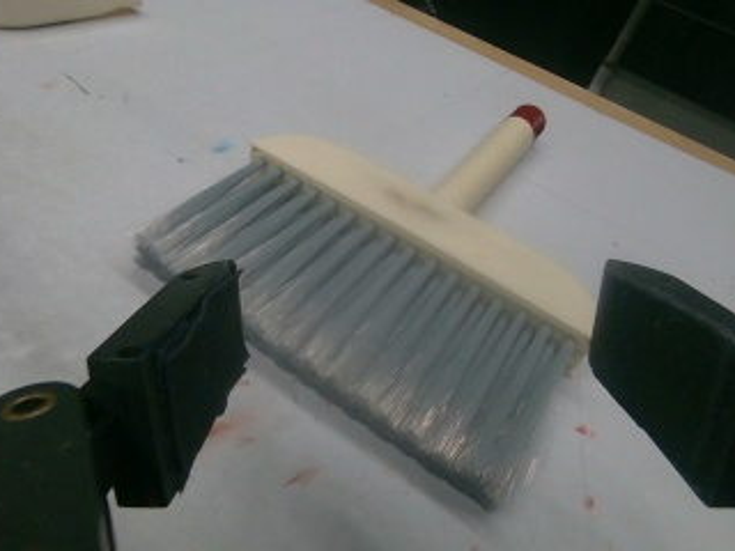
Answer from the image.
(1) Which is nearest the camera out of the red-tipped handle at pixel <497, 148> and the spot at <256, 152>?
Solution: Between the red-tipped handle at pixel <497, 148> and the spot at <256, 152>, the one that comes first in depth is the spot at <256, 152>.
(2) Kindly provide the distance between the red-tipped handle at pixel <497, 148> and the brush at pixel <398, 265>. (Unit: millimeters)
Solution: A string stretched from the red-tipped handle at pixel <497, 148> to the brush at pixel <398, 265> would measure 117 millimetres.
(3) quick check: the brush at pixel <398, 265> or the spot at <104, 421> closer to cam?
Solution: Of the two, the brush at pixel <398, 265> and the spot at <104, 421>, the one nearest the camera is the spot at <104, 421>.
